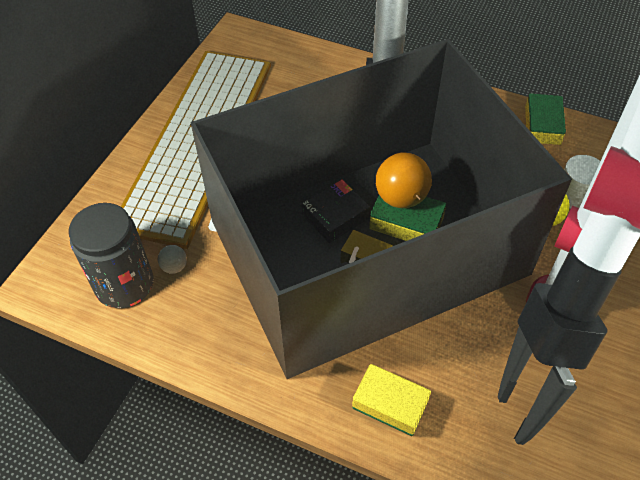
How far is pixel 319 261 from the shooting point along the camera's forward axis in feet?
3.582

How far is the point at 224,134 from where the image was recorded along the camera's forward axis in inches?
39.43

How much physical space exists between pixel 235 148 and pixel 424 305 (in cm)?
34.8

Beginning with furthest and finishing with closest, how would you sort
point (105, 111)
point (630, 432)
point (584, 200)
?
point (105, 111) → point (630, 432) → point (584, 200)

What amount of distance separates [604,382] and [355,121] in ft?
1.694

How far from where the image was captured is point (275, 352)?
39.02 inches

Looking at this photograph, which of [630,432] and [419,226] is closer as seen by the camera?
[630,432]

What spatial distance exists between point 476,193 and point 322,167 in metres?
0.248

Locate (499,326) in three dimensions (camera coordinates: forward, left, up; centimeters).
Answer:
(102.8, -25.7, -12.4)

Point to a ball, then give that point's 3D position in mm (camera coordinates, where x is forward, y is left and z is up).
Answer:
(172, 259), at (1054, 216, -29)

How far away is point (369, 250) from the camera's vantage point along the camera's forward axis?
1.062 metres

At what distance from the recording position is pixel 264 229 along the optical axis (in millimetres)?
1128

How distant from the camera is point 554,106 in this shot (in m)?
1.241

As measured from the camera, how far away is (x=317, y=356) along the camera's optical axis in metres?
0.969

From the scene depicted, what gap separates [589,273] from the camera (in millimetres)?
625

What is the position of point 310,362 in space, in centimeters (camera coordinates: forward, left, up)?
(97.4, 1.3, -16.6)

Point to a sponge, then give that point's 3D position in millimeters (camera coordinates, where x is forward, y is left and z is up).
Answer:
(546,118), at (1224, -386, 207)

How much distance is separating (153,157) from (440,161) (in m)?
0.481
